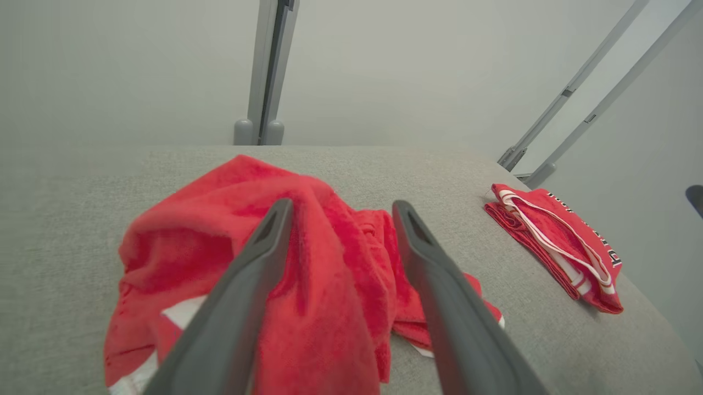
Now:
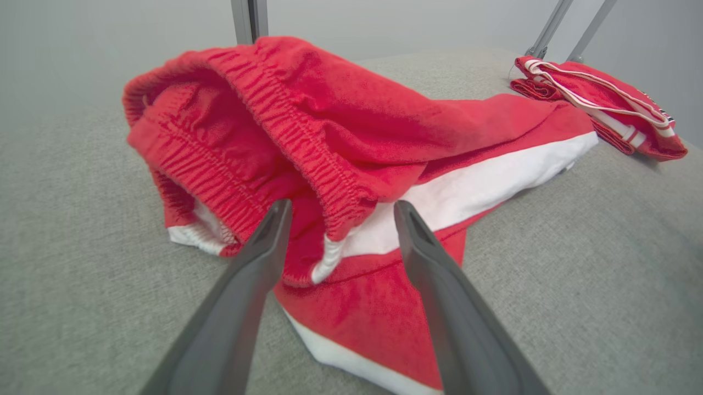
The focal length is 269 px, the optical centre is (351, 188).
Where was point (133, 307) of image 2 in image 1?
out of view
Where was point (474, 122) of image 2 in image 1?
hidden
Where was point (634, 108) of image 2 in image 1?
[586, 255]
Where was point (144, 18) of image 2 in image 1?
[168, 56]
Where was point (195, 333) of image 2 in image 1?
on the gripper
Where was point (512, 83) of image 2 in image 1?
[485, 206]
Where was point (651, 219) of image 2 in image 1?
[581, 374]
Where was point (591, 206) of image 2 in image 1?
[531, 357]
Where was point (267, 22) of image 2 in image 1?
[283, 82]
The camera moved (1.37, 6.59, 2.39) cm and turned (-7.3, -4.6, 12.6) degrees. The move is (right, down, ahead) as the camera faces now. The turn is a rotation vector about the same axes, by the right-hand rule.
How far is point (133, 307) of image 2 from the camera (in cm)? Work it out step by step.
In image 1: out of view, so can't triangulate
Depth by eye ≈ 11.8 cm
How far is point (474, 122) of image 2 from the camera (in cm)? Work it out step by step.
In image 1: hidden, so can't triangulate
Depth by eye ≈ 16.1 cm
